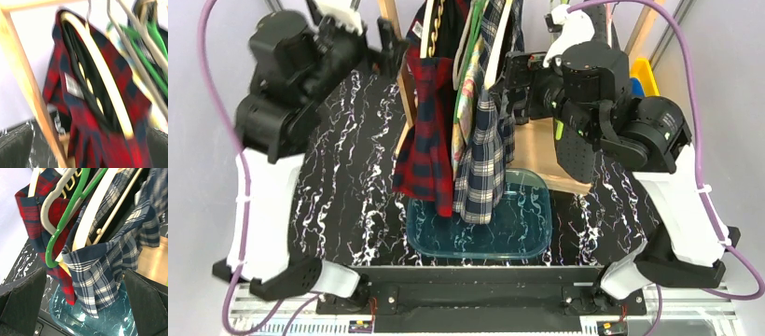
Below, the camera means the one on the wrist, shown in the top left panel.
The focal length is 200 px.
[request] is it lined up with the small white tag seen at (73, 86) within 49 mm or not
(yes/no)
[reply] No.
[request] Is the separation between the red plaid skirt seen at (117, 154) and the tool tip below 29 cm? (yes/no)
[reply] Yes.
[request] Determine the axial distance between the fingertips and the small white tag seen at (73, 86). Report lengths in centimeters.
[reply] Around 16.2 cm.
